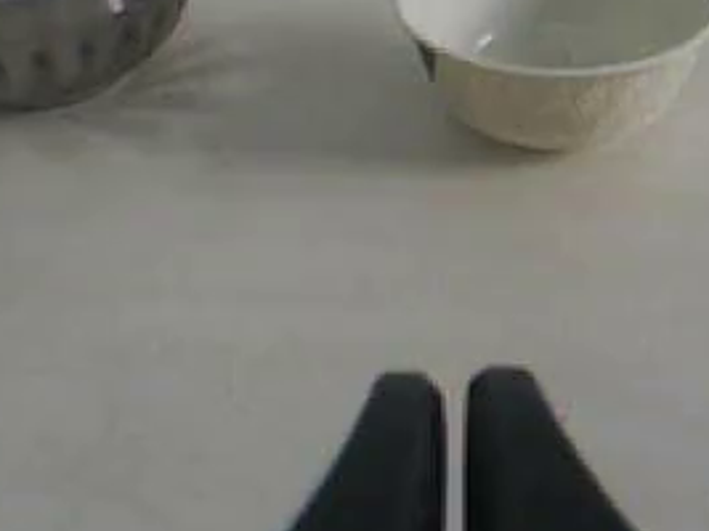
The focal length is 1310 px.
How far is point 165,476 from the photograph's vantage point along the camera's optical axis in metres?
0.381

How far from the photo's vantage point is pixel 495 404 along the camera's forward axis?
0.362ft

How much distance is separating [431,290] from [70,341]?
0.116m

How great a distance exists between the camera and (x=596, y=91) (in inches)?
17.77

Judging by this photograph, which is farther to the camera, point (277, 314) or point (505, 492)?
point (277, 314)

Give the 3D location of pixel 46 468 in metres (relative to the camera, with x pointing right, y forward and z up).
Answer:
(-0.086, 0.388, -0.056)

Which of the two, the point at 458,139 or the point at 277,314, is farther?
the point at 458,139

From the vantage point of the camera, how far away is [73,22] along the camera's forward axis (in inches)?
19.89

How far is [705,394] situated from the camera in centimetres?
38.7

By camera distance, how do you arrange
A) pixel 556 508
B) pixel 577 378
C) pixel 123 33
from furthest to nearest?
1. pixel 123 33
2. pixel 577 378
3. pixel 556 508

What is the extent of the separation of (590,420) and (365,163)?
0.514ft

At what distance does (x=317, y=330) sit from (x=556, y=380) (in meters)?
0.079

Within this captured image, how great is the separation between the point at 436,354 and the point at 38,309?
0.133 metres

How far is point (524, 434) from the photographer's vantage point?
0.104 metres

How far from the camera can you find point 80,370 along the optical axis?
1.374 feet

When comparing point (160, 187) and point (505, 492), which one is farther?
point (160, 187)

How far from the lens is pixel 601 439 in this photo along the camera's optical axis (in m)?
0.377

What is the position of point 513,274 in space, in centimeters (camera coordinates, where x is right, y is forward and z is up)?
(5.3, 43.9, -0.3)

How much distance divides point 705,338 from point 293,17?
0.273 metres

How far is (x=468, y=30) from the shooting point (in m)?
0.547

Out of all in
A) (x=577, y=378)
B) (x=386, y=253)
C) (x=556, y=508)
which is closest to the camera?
(x=556, y=508)

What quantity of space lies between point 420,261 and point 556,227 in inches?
1.98

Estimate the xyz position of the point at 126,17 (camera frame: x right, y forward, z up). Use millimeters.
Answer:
(-90, 519, 98)
